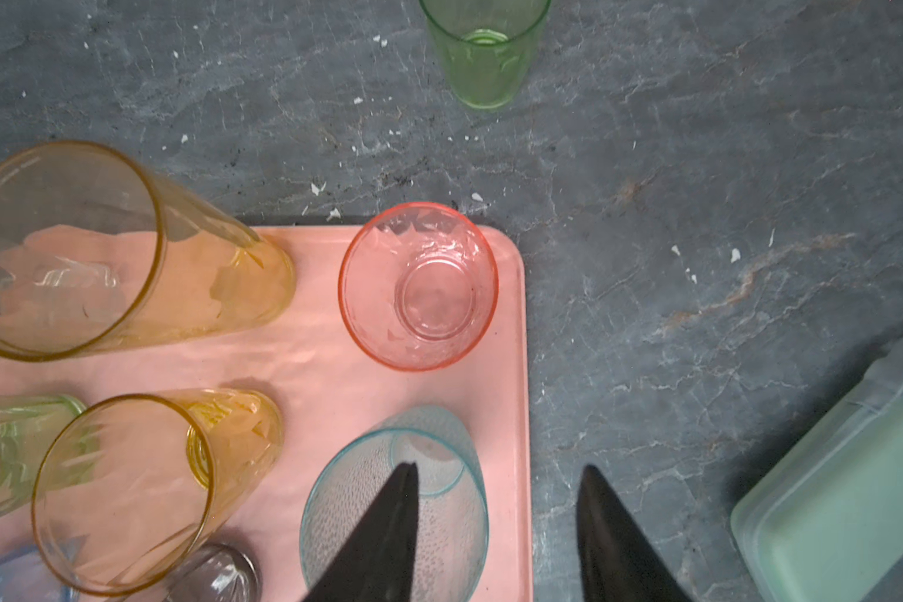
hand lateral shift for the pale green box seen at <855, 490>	223 millimeters to the right
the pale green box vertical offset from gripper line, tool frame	141 millimeters down
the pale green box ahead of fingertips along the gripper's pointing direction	93 millimeters
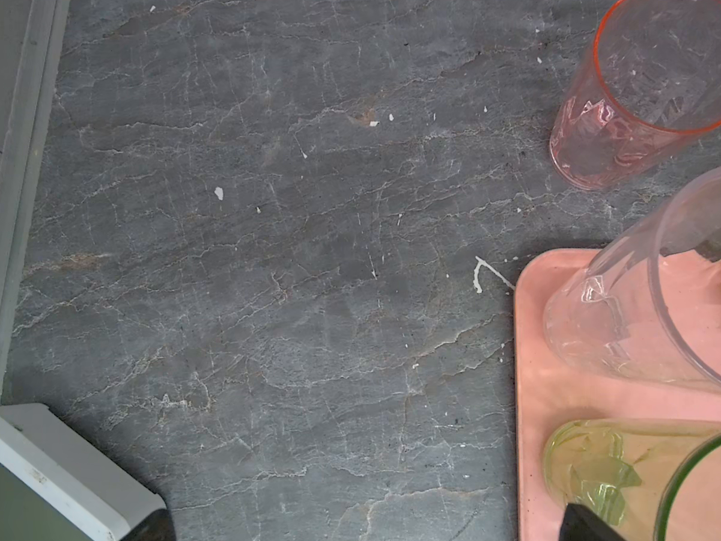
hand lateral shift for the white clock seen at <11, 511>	209 millimeters to the left
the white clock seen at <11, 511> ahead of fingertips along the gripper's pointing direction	103 millimeters
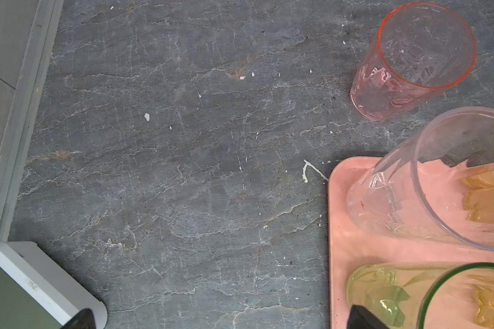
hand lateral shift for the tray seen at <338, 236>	129 millimeters to the right
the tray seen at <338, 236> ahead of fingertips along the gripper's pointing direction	166 millimeters
